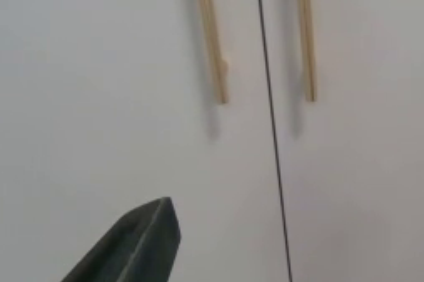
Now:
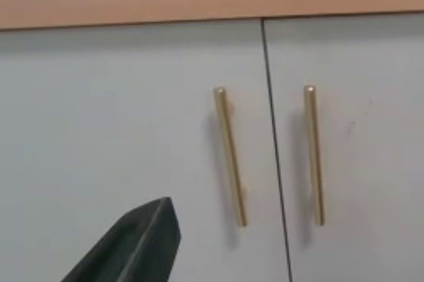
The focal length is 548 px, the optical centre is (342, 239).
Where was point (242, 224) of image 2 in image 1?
[222, 101]
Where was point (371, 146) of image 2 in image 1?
[369, 5]
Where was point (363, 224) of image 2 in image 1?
[360, 107]
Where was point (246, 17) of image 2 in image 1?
out of view
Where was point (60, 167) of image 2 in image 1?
[15, 33]
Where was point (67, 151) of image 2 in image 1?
[22, 10]
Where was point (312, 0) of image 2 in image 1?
out of view
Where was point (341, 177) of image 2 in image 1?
[335, 46]
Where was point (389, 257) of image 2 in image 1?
[390, 150]
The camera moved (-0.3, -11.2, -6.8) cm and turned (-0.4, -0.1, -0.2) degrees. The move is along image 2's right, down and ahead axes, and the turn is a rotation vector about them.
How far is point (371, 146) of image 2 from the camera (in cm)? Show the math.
In image 1: (369, 5)
Lens distortion: small
Corrected for the turn = (369, 5) rotated by (0.4, 0.1, 0.2) degrees = (371, 1)
Disparity in y = 1 − 146 = -145 px
Pixels from centre = 1 − 239 = -238 px
Depth = (focal length × move down − pixels from centre × move ahead) / disparity = (548 × (-11.2) − (-238) × (-6.8)) / (-145) = (-6137.6 − 1618.4) / (-145) = -7756 / (-145) = 53.5 cm
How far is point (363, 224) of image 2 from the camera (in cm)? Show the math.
In image 1: (360, 107)
Lens distortion: small
Corrected for the turn = (360, 107) rotated by (0.4, 0.1, 0.2) degrees = (361, 103)
Disparity in y = 103 − 224 = -121 px
Pixels from centre = 103 − 239 = -136 px
Depth = (focal length × move down − pixels from centre × move ahead) / disparity = (548 × (-11.2) − (-136) × (-6.8)) / (-121) = (-6137.6 − 924.8) / (-121) = -7062.4 / (-121) = 58.4 cm
